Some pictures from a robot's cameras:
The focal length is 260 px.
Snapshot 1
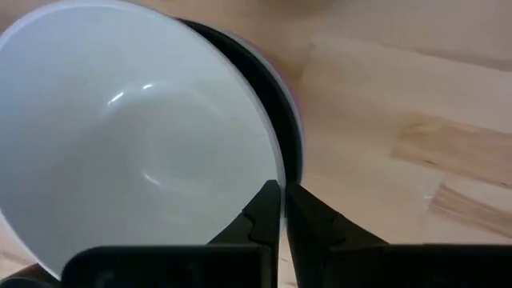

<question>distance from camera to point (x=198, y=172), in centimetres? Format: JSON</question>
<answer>{"value_cm": 16.4}</answer>
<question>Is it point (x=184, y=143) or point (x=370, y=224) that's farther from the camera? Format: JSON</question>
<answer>{"value": "point (x=370, y=224)"}</answer>
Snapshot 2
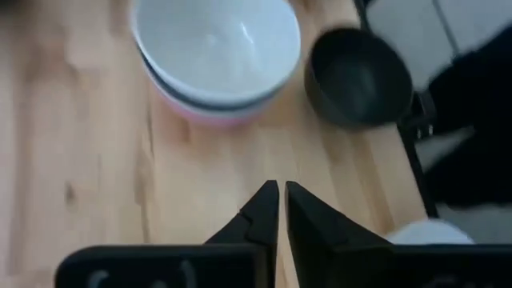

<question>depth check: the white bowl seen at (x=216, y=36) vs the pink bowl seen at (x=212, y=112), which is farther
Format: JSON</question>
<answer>{"value": "white bowl"}</answer>
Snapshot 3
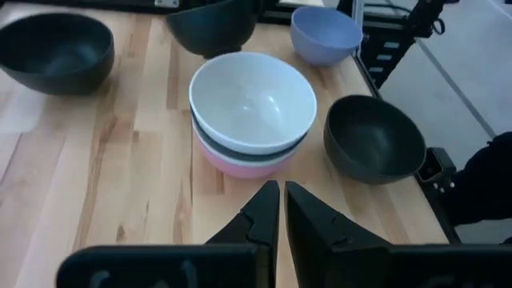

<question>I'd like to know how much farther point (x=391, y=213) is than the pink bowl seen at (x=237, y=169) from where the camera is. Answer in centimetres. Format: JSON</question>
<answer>{"value_cm": 7.7}</answer>
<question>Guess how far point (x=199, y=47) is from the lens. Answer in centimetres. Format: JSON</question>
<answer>{"value_cm": 37.3}</answer>
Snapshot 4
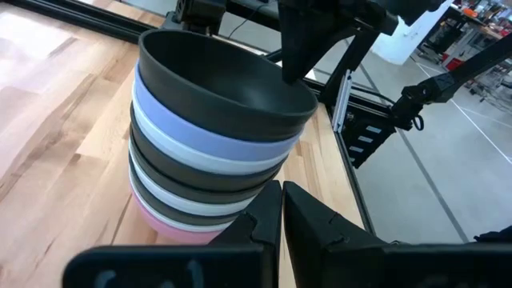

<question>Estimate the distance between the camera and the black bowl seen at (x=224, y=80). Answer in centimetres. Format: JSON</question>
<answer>{"value_cm": 26.5}</answer>
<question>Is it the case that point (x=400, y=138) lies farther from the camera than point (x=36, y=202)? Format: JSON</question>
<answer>{"value": true}</answer>
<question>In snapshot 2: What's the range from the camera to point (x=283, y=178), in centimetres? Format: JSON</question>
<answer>{"value_cm": 33.4}</answer>
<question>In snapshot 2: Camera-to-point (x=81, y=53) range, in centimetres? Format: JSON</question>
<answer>{"value_cm": 31.4}</answer>
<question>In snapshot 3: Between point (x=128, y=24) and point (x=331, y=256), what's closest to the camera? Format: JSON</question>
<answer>{"value": "point (x=331, y=256)"}</answer>
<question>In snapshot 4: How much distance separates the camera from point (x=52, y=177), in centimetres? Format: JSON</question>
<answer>{"value_cm": 31.0}</answer>
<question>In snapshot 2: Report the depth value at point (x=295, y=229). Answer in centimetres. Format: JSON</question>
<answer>{"value_cm": 8.4}</answer>
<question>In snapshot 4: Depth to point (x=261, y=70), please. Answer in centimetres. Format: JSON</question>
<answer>{"value_cm": 26.3}</answer>
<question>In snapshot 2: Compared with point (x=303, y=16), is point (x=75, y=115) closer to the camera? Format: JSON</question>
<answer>{"value": true}</answer>
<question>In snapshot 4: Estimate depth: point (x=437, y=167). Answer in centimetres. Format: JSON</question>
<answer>{"value_cm": 224.1}</answer>
